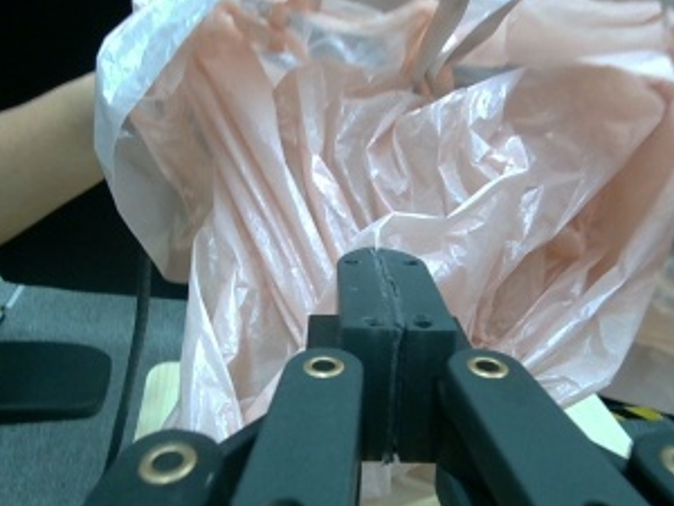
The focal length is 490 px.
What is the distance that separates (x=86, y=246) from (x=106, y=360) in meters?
0.85

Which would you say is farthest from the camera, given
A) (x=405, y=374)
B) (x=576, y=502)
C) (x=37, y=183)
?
(x=37, y=183)

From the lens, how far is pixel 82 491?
1.03 metres

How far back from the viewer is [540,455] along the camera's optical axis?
0.06m

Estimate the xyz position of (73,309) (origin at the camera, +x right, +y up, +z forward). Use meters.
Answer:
(-0.815, -0.174, 1.494)

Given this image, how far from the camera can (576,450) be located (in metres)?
0.06

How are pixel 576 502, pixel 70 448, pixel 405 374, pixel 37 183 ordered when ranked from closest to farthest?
pixel 576 502, pixel 405 374, pixel 37 183, pixel 70 448

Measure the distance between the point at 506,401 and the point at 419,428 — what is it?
0.072ft

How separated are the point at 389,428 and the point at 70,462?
1244mm

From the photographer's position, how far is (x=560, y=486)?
5.1 cm

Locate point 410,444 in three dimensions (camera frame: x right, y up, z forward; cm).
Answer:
(1.3, -3.3, 8.4)

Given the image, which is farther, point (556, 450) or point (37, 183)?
point (37, 183)

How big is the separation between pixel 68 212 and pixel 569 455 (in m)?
1.32

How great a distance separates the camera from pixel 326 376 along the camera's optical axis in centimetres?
7.3

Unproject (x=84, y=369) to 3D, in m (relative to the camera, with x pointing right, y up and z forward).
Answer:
(-0.251, -0.116, 0.480)

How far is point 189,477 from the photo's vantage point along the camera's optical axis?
56 millimetres

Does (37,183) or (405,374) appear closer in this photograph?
(405,374)

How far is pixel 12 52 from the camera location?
104.9 cm

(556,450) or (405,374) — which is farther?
(405,374)

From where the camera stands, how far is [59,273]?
1260 mm

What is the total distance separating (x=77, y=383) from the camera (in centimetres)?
46.5
